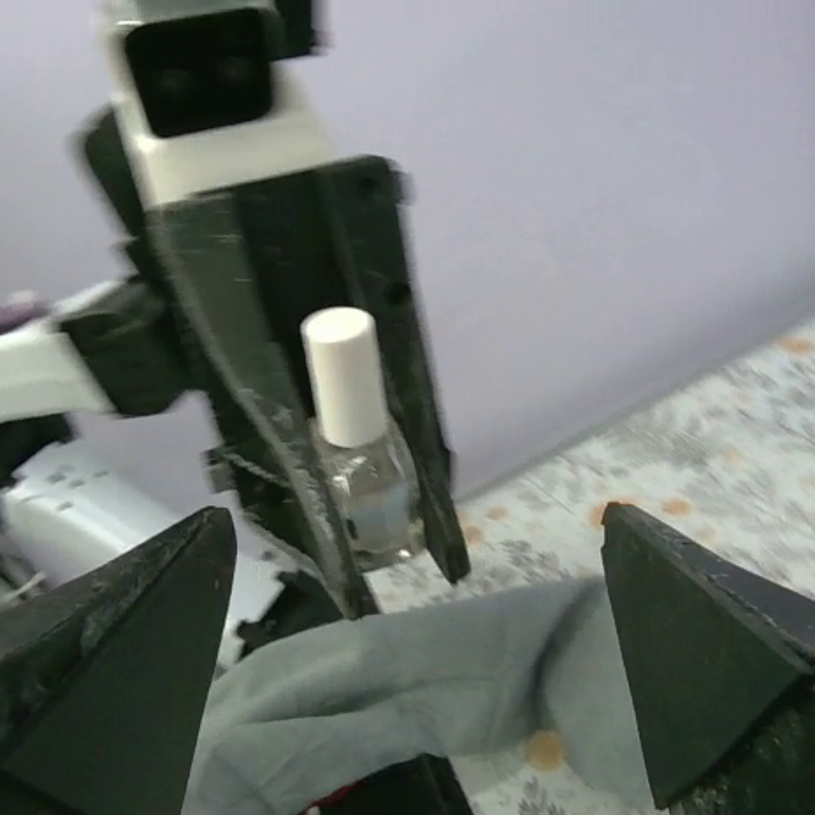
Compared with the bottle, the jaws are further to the right in the image.
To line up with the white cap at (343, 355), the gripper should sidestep left.
